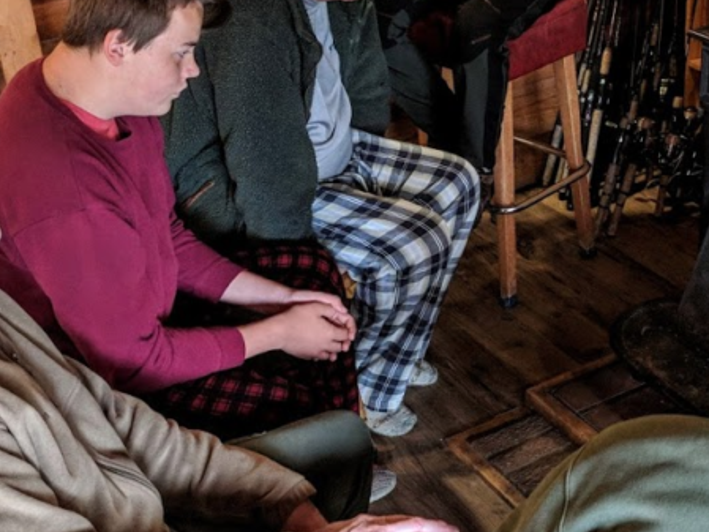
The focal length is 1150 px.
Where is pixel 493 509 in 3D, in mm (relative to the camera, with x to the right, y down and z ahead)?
(296, 515, 2426)

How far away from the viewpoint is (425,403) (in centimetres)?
279

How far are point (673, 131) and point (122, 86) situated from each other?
2.14 meters

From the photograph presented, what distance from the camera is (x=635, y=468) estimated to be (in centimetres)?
111

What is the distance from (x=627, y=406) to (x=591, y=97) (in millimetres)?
1233

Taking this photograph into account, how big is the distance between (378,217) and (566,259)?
3.31 ft

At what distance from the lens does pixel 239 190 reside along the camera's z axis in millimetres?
2263

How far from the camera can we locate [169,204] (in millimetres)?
2063

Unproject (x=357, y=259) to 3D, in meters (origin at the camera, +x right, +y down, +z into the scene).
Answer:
(0.01, -0.01, 2.47)

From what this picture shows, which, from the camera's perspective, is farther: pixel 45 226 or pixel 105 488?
pixel 45 226

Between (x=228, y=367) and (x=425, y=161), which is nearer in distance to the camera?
(x=228, y=367)

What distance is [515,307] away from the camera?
124 inches

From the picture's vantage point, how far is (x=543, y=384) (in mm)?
2700

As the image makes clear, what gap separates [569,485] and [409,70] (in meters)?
1.95

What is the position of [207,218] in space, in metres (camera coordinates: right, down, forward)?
(-0.29, -0.09, 2.31)

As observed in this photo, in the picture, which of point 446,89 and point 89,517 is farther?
point 446,89

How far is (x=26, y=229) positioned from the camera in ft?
5.80

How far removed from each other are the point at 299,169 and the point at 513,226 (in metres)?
1.03

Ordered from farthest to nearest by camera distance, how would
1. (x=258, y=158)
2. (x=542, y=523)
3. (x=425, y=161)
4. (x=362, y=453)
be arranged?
(x=425, y=161)
(x=258, y=158)
(x=362, y=453)
(x=542, y=523)

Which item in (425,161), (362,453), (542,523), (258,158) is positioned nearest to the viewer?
(542,523)

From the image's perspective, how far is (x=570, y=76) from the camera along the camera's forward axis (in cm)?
311

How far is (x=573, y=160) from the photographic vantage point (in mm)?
3228

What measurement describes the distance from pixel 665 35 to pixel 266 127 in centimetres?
180
